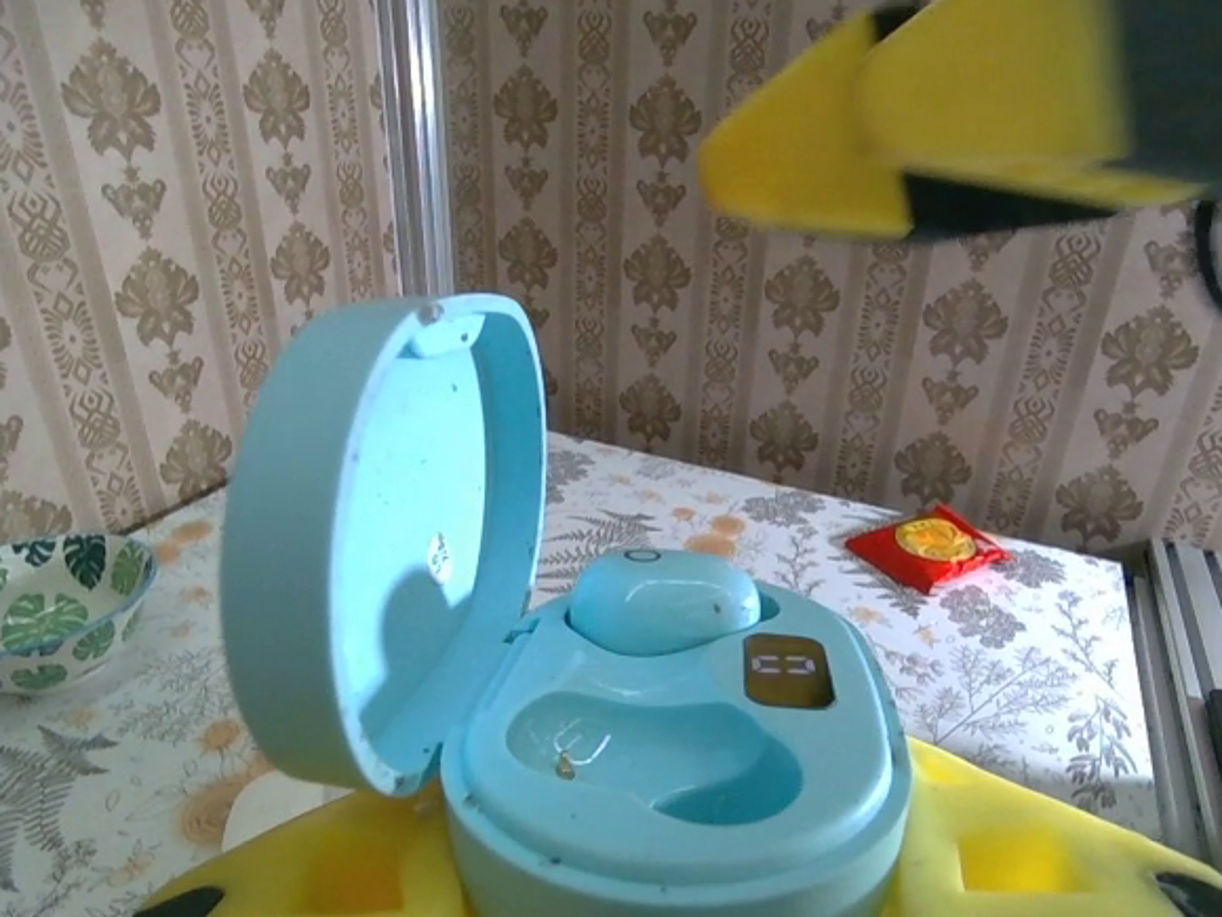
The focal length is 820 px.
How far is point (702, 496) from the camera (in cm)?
72.0
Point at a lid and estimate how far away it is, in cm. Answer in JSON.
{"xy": [384, 492], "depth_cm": 7.7}
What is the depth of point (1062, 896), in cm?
5.9
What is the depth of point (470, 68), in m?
0.77
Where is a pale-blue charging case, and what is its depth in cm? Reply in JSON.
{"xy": [666, 749], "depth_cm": 7.2}
